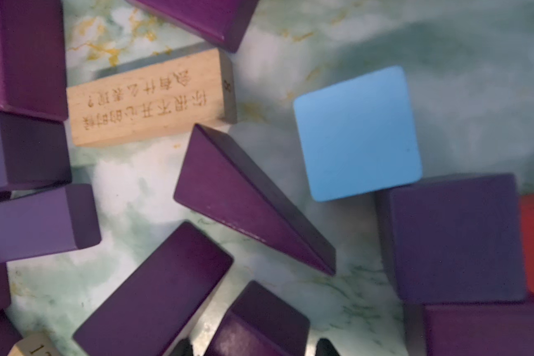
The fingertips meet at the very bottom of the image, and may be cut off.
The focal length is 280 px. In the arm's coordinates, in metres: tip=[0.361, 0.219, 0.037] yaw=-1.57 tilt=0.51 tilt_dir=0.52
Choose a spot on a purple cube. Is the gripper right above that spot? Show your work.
Purple cube: at (255, 349)
Spot straight below the gripper: (248, 354)
Error right in the picture ≈ 0.003 m
Error up in the picture ≈ 0.004 m
Picture right, in the arm's axes = (cos(yaw), sin(yaw)) = (cos(-1.57), sin(-1.57)) = (0.001, -1.000)
Picture up, in the arm's axes = (-sin(yaw), cos(yaw)) = (1.000, 0.001)
Move = error right * picture right + error up * picture up = 0.003 * (0.001, -1.000) + 0.004 * (1.000, 0.001) = (0.004, -0.003) m
Goal = tip + move = (0.361, 0.219) + (0.004, -0.003) = (0.365, 0.216) m
Length of the move = sqrt(0.004^2 + (-0.003)^2) = 0.005 m
Lined up (within 0.02 m)? 0.005 < 0.02, so yes
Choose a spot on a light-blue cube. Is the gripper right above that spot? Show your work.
Light-blue cube: at (358, 132)
Spot straight below the gripper: (248, 354)
Error right in the picture ≈ 0.034 m
Error up in the picture ≈ 0.069 m
Picture right, in the arm's axes = (cos(yaw), sin(yaw)) = (cos(-1.57), sin(-1.57)) = (0.001, -1.000)
Picture up, in the arm's axes = (-sin(yaw), cos(yaw)) = (1.000, 0.001)
Move = error right * picture right + error up * picture up = 0.034 * (0.001, -1.000) + 0.069 * (1.000, 0.001) = (0.069, -0.034) m
Goal = tip + move = (0.361, 0.219) + (0.069, -0.034) = (0.430, 0.185) m
Length of the move = sqrt(0.069^2 + (-0.034)^2) = 0.077 m
Lined up (within 0.02 m)? 0.077 >= 0.02, so no
